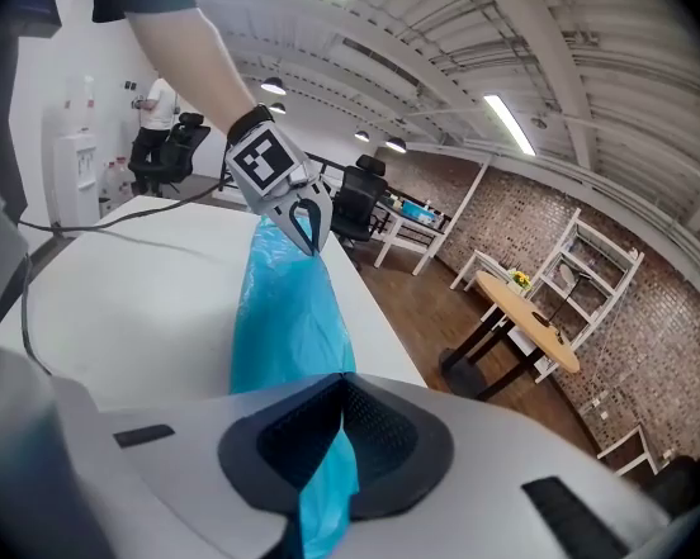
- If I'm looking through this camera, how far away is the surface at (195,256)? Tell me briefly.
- Measured from the camera, the surface at (195,256) is 0.275 m away.
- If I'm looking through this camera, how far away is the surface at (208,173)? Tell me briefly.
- Measured from the camera, the surface at (208,173) is 2.962 m away.
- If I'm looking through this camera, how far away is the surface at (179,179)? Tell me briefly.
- Measured from the camera, the surface at (179,179) is 1.425 m away.
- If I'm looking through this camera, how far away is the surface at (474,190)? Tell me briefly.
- Measured from the camera, the surface at (474,190) is 3.409 m away.
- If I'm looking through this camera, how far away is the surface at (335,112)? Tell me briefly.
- Measured from the camera, the surface at (335,112) is 4.781 m away.
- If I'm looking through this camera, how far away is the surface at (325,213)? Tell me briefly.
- Measured from the camera, the surface at (325,213) is 0.276 m away.
